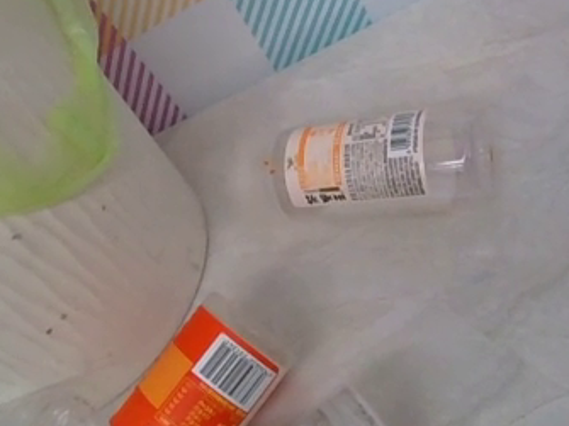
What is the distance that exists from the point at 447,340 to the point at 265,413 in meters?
0.105

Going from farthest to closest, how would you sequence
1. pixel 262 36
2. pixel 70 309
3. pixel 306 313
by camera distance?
pixel 262 36 → pixel 306 313 → pixel 70 309

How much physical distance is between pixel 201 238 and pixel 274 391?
0.422ft

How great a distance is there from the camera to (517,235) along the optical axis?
1.165 feet

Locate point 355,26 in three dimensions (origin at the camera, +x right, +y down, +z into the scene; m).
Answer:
(0.057, -0.150, 0.536)

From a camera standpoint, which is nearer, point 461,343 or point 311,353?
point 461,343

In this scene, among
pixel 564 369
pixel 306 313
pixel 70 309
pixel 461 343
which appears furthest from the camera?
pixel 306 313

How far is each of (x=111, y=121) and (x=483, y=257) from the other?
21.0cm

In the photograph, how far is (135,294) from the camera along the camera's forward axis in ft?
1.280

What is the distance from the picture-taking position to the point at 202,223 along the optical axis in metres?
0.465

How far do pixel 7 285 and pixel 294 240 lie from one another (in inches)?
6.87

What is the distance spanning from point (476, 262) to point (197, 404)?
0.163 metres

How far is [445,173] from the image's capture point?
34.8cm

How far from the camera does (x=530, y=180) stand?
1.217 feet

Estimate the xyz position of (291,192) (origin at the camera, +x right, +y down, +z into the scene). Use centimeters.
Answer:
(0.4, -1.2, 38.9)

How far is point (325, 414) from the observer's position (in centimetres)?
29.6

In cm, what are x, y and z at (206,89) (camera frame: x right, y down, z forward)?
(-6.5, -10.4, 55.9)

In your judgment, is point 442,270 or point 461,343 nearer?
point 461,343

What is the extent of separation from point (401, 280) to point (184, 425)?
0.141 m

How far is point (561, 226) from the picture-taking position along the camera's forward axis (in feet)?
1.136

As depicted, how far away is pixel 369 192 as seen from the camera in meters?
0.368

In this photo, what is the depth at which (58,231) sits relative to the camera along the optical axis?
1.109 ft

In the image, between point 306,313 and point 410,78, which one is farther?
point 410,78
